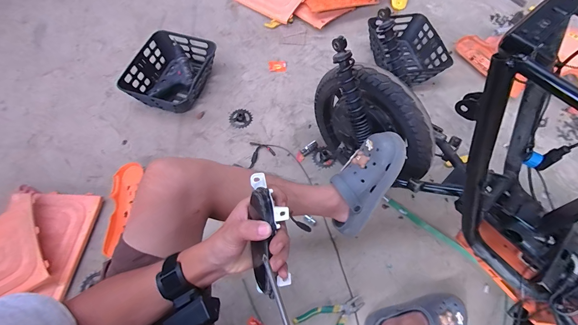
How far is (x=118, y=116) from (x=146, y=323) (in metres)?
0.905

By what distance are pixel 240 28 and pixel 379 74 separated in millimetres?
917

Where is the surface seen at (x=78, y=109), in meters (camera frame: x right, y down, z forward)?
(-0.792, -0.201, 1.043)

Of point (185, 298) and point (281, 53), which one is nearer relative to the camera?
point (185, 298)

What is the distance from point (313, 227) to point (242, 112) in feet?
1.719

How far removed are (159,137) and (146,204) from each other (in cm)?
66.5

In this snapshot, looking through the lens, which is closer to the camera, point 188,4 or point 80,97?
point 80,97

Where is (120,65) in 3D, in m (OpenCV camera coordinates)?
(-0.694, -0.399, 1.144)

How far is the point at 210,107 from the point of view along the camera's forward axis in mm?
1096

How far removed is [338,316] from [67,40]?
1.467 meters

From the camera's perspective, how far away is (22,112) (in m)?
1.001

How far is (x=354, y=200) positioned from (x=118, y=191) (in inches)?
29.38

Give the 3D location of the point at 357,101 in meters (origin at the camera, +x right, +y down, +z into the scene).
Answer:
(0.159, -0.140, 0.638)

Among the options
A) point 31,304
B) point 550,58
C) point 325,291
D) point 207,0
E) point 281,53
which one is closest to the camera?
point 31,304

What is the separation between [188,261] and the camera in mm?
359

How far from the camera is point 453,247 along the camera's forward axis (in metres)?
0.914

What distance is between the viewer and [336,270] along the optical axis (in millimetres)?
845

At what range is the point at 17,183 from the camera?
90.6 centimetres

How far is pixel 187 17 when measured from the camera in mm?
1326

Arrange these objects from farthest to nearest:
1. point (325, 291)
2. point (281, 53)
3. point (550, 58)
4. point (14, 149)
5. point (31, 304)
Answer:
point (281, 53), point (14, 149), point (325, 291), point (550, 58), point (31, 304)

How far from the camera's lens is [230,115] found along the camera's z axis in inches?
42.69

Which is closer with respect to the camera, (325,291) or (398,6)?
(325,291)

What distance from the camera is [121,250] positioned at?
427 mm
